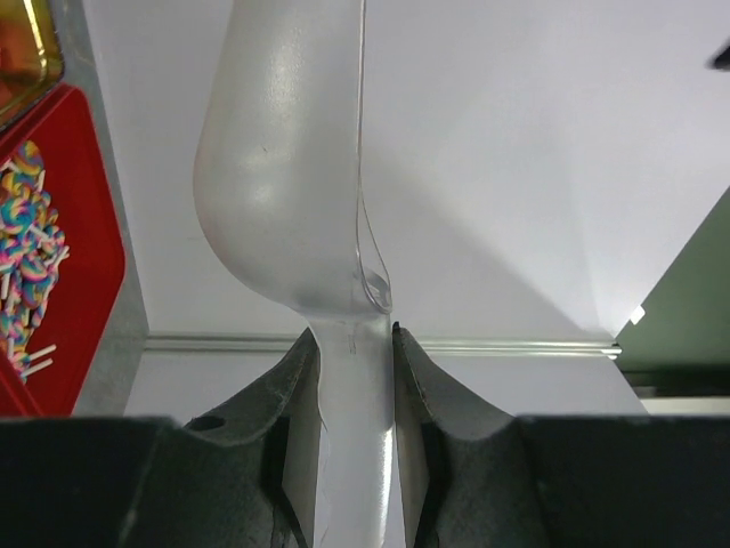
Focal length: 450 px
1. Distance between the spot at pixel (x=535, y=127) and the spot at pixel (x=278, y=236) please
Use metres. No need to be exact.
0.58 metres
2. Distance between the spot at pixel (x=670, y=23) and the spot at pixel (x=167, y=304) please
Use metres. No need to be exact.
0.81 metres
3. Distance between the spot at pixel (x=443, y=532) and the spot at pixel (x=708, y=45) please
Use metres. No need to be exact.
0.75 metres
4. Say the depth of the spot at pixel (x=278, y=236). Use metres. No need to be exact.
0.14 metres
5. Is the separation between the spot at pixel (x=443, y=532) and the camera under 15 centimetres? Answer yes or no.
Yes
